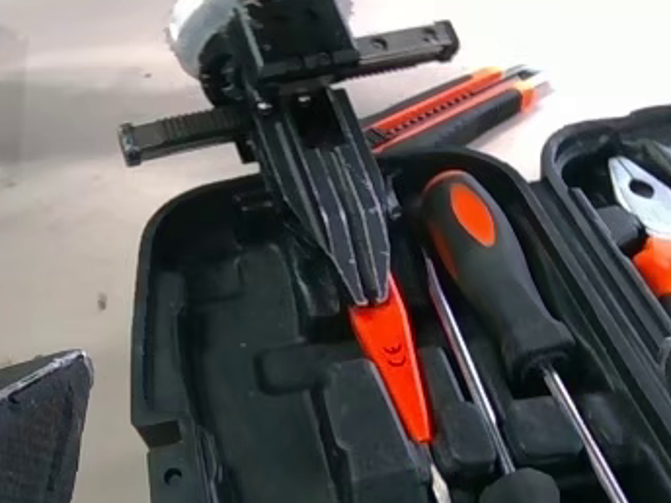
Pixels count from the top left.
> The surface at x=367, y=125 vs the surface at x=14, y=414: how much deeper into the scene is the first?
A. 0.073 meters
B. 0.246 meters
C. 0.452 meters
D. 0.134 meters
B
> Is the utility knife @ x=437, y=106 at a shallower depth than the surface at x=461, y=459?
A. Yes
B. No
B
> I want the one farther from the camera, the surface at x=512, y=211 or the surface at x=625, y=404.
A. the surface at x=512, y=211
B. the surface at x=625, y=404
A
> distance from camera to the surface at x=184, y=211?
A. 0.271 meters
B. 0.067 meters
C. 0.545 meters
D. 0.135 meters
A
> What is the true 3D distance from the utility knife @ x=437, y=106 to the surface at x=14, y=414?
A. 0.286 meters
B. 0.141 meters
C. 0.070 meters
D. 0.579 meters
A
